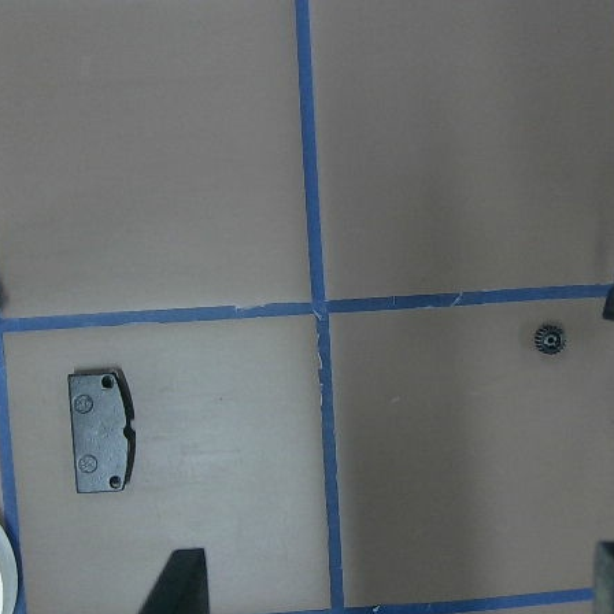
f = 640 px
The gear at [548, 336]: still ahead of the fingertips after they advance 53 cm in the direction they face? Return JSON.
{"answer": false}
Find the gripper-frame vertical offset from the pointing axis to the gear at [548, 336]. Report lengths in cm. A rough figure will do. Return JSON. Use signs: + is down.
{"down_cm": -2}
Does the gear at [548, 336] appear on the left or right relative to the tool tip? Return JSON.
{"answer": "right"}
